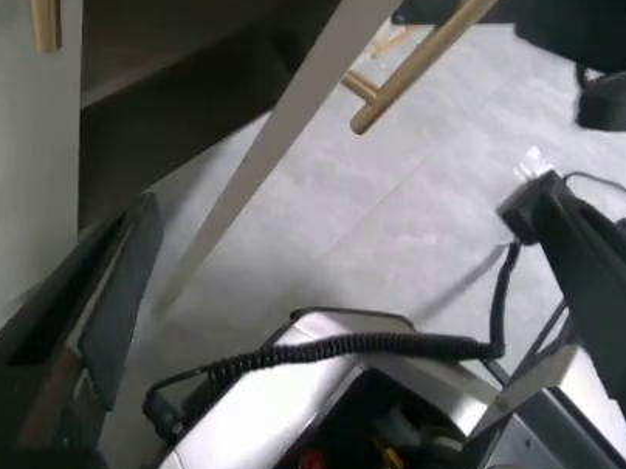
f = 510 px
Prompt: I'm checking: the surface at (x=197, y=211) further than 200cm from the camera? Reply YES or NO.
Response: NO.

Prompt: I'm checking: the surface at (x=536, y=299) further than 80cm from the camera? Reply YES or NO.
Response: YES.

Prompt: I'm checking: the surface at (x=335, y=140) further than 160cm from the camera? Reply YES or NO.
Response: NO.

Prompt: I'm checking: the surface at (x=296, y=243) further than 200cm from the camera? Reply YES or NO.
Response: NO.

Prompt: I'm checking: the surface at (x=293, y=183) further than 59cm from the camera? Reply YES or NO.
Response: YES.

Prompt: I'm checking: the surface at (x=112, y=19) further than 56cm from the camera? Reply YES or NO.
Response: NO.

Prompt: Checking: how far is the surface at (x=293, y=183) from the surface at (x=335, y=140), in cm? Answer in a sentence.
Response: The 3D distance between the surface at (x=293, y=183) and the surface at (x=335, y=140) comes to 13.5cm.

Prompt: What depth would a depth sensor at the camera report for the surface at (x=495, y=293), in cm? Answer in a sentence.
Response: The surface at (x=495, y=293) has a depth from the camera of 108.7cm.

